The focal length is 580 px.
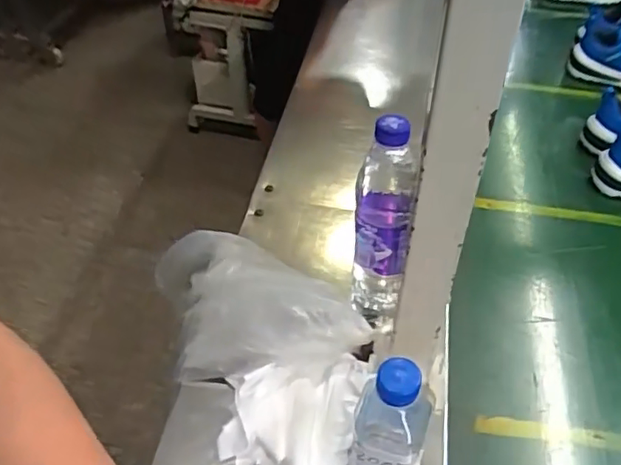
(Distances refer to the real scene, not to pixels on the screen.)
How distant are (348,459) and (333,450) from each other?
1.6cm

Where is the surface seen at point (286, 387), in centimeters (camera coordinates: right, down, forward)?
(-2.3, 15.0, 55.7)

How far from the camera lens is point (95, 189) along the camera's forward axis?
1899mm

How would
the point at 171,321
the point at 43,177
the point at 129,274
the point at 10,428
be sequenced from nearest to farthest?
the point at 10,428, the point at 171,321, the point at 129,274, the point at 43,177

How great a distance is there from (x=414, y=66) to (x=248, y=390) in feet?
2.375

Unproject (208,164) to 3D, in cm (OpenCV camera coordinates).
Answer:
(-35.0, -23.1, 206.7)

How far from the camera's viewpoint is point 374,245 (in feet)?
1.888

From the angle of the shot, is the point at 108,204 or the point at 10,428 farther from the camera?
the point at 108,204

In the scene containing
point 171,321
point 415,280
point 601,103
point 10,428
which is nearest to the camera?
point 10,428

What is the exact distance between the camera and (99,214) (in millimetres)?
1845

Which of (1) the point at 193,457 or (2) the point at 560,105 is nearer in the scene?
(1) the point at 193,457

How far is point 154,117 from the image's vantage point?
75.34 inches

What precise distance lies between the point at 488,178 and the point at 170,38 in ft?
5.273

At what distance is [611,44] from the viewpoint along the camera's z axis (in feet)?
3.277

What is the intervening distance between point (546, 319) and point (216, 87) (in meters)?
1.444

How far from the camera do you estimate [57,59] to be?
2.284m

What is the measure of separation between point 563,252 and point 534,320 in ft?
0.427

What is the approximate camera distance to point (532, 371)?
0.611 metres

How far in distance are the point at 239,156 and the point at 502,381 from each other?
1511 mm

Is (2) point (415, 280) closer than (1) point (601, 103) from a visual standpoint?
Yes

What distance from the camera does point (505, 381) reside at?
611 millimetres

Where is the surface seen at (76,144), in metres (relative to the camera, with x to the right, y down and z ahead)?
(-0.818, -0.306, 2.134)

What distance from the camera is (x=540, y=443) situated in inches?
21.73
